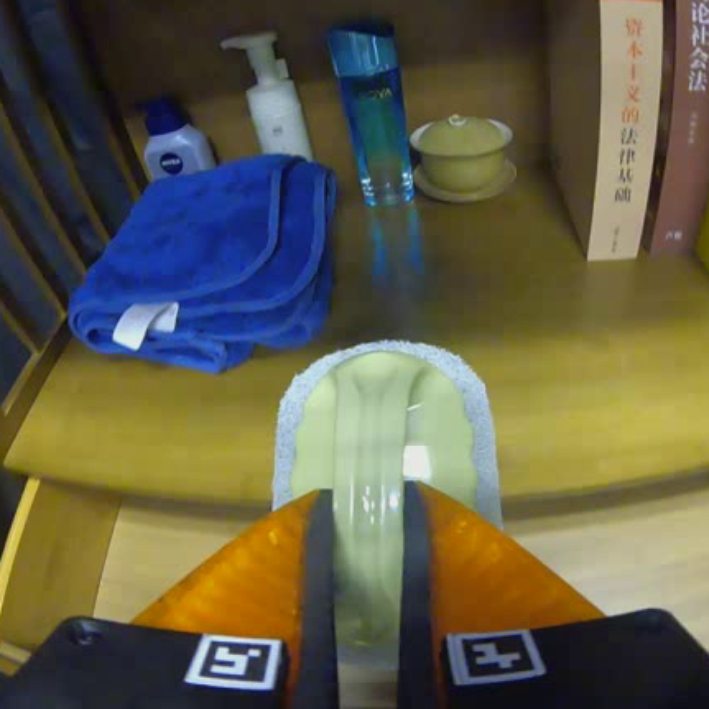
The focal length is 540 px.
Question: Spin the picture a full turn in its own plane. Which side of the white pump bottle seen at [275, 101] is the lidded cup on then, left or right?
Answer: right

Question: Scanning the picture left to right like English text, which would you reach first, the tall blue bottle seen at [370, 114] or the small blue-capped bottle seen at [176, 143]?
Answer: the small blue-capped bottle

Question: If this photo were rotated 180 degrees, would the lidded cup end up left of centre?
Answer: yes

Question: Panning which way, right or left, would be sensible if you want the small blue-capped bottle seen at [176, 143] centred in the shot?
Answer: left

